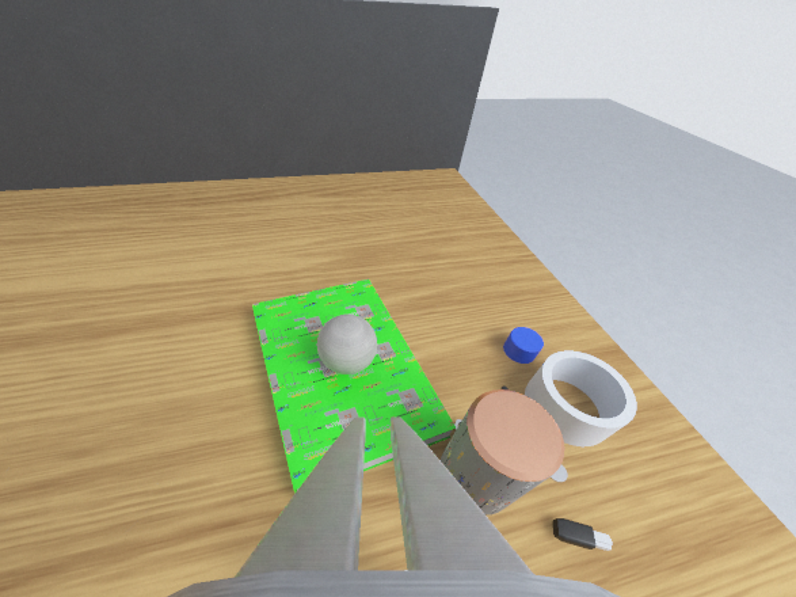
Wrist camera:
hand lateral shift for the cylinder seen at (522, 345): 18.8 centimetres right
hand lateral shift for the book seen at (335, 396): 4.3 centimetres left
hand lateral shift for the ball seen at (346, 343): 2.9 centimetres left
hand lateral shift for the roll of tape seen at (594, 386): 26.3 centimetres right
